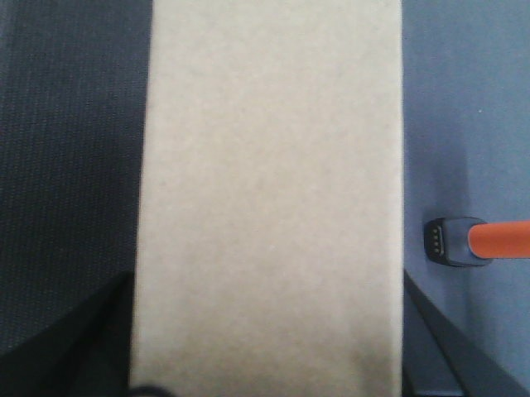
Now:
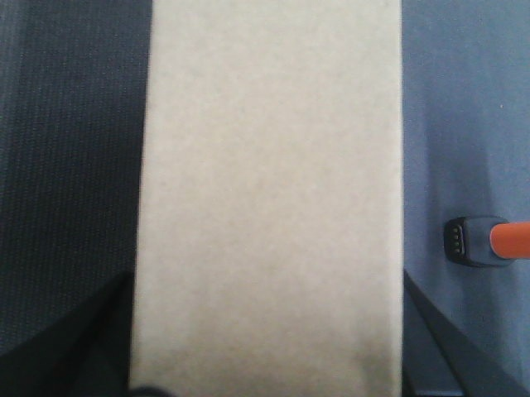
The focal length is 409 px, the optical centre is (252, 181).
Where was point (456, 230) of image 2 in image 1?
[436, 231]
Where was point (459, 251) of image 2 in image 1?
[438, 250]
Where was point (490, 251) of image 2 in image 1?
[469, 251]
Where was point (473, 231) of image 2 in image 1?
[452, 231]
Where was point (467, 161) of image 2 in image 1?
[447, 164]
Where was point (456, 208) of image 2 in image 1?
[436, 209]
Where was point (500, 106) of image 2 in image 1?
[479, 110]
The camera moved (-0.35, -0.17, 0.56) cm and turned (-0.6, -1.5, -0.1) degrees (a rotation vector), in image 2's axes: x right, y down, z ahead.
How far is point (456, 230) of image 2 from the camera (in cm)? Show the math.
Same point in image 1: (436, 231)
Lens distortion: small
Without the rotation = (436, 231) rotated by (0.6, 1.5, 0.1) degrees = (449, 228)
Shift in x = 449 - 456 = -7 px, too small to triangulate
Depth by eye: about 32.5 cm
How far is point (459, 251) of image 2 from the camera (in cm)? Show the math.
Same point in image 1: (438, 250)
Lens distortion: small
Without the rotation = (438, 250) rotated by (0.6, 1.5, 0.1) degrees = (451, 247)
Shift in x = 451 - 459 = -8 px, too small to triangulate
Depth by eye: about 32.2 cm
